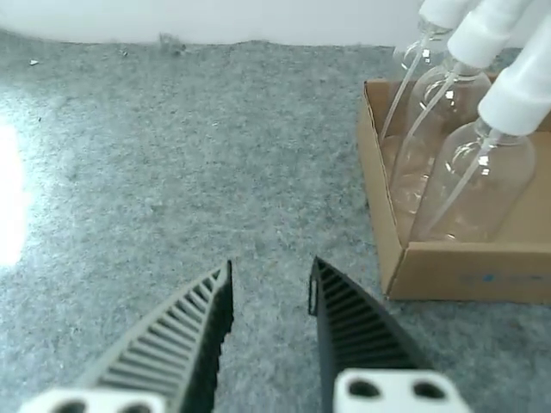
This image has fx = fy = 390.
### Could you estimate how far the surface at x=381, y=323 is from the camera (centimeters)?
Roughly 9.1 cm

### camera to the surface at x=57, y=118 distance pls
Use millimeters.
Roughly 394 mm

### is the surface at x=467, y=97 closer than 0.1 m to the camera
Nope

